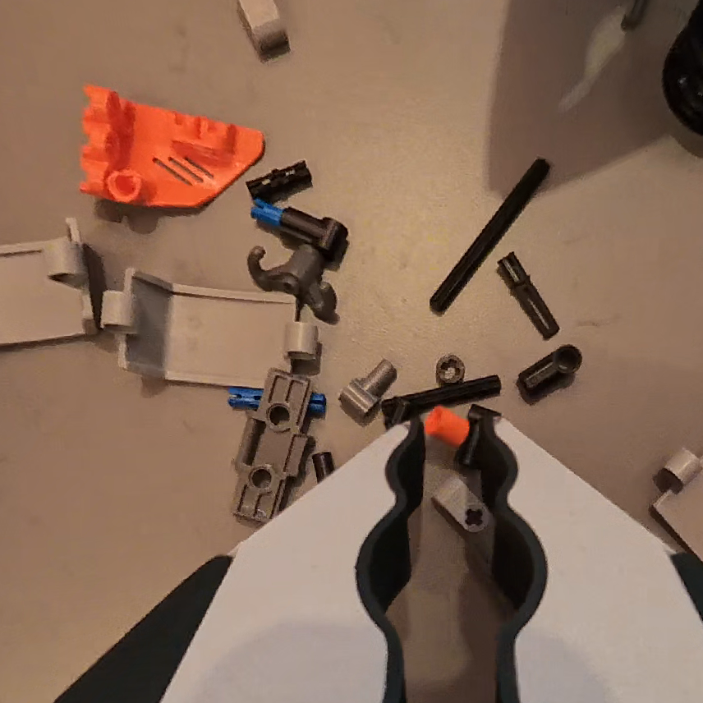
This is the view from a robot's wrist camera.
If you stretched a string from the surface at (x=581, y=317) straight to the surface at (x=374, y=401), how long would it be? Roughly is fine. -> 6 cm.
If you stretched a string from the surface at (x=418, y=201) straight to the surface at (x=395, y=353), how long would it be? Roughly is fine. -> 4 cm.
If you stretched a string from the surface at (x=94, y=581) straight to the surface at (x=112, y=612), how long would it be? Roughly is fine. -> 1 cm.
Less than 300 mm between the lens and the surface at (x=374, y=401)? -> Yes.
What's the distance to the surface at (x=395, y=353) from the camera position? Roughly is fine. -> 18 cm.
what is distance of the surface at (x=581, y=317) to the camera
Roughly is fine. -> 17 cm.
